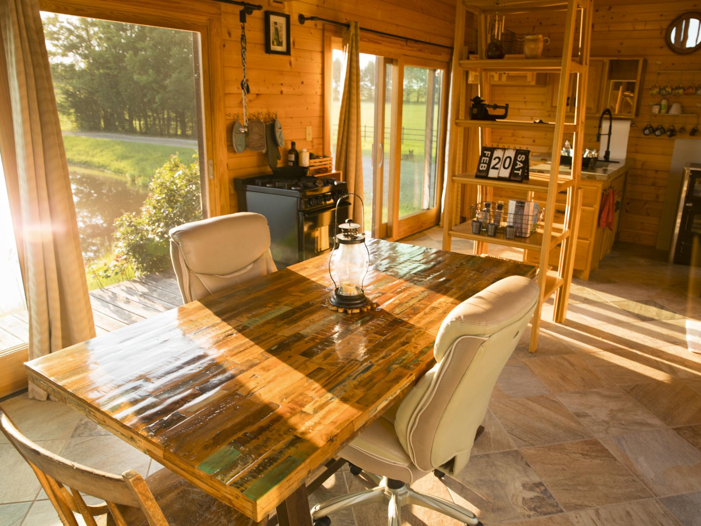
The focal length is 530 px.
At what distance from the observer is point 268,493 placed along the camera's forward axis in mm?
1113

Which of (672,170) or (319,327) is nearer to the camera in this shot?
(319,327)

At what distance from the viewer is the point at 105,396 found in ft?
4.72

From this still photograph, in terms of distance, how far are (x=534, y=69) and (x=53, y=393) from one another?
3196 mm

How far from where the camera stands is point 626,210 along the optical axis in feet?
20.4

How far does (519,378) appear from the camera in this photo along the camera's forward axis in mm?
3190

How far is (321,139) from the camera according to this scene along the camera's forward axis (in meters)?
4.69

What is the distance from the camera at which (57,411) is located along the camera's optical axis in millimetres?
2779

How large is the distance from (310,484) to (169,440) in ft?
3.44

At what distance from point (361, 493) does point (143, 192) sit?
238 cm

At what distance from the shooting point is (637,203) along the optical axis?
6124 millimetres

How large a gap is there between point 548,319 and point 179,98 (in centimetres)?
314

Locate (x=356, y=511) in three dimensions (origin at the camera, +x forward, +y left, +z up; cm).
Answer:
(214, -2, -101)

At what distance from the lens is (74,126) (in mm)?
2983

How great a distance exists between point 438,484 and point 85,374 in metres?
1.52

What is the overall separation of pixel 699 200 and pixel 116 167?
5.20 m

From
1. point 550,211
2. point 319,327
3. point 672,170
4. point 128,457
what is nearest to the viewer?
point 319,327

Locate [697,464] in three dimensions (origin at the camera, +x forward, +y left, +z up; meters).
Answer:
(2.43, -1.62, -0.94)

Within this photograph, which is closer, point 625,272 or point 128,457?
point 128,457

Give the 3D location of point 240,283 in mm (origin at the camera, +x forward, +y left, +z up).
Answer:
(2393, 497, -92)

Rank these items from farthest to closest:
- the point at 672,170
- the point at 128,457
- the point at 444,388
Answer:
the point at 672,170 > the point at 128,457 > the point at 444,388

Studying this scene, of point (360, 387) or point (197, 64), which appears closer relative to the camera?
point (360, 387)

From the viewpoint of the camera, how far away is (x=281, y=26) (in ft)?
13.1
